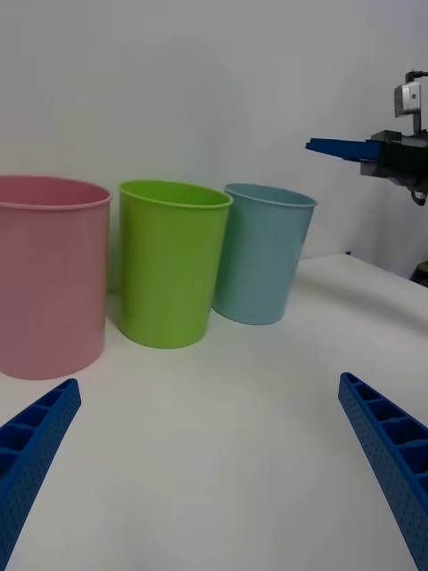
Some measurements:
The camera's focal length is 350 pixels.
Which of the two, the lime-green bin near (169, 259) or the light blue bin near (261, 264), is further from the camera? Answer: The light blue bin
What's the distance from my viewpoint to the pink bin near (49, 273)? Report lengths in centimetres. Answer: 35.8 cm
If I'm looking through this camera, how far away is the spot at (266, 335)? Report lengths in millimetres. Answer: 578 mm
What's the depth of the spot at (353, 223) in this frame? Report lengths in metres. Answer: 1.001 m
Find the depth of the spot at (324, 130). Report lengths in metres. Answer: 0.769 m
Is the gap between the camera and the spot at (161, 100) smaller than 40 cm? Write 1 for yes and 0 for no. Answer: 0
